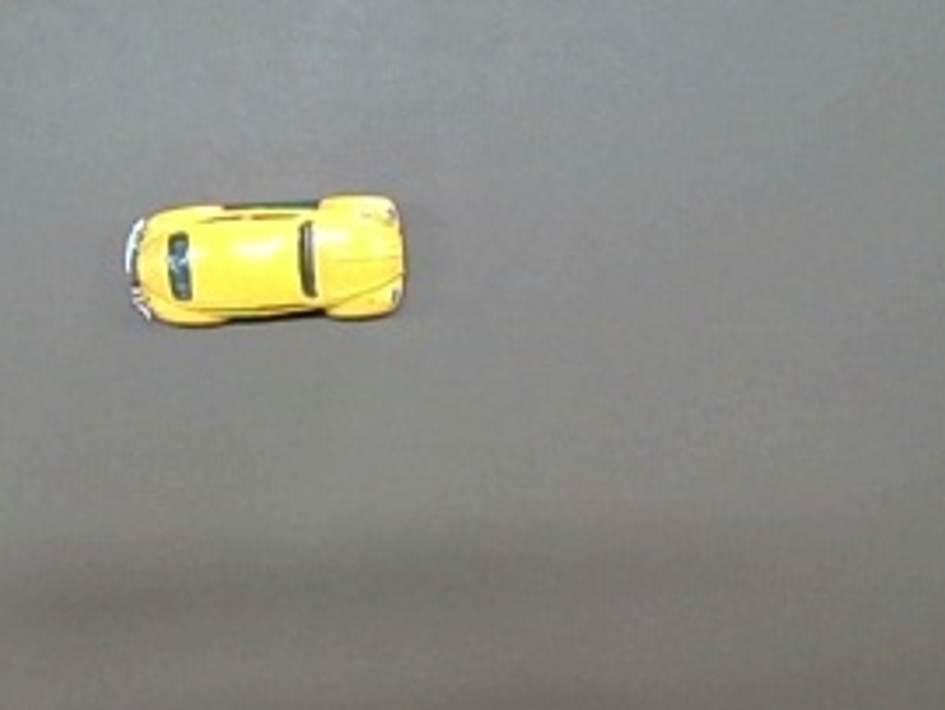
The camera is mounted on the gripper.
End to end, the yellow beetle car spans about 4.3 in.
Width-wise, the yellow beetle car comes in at 1.7 in.
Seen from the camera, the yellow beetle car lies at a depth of 20.7 in.
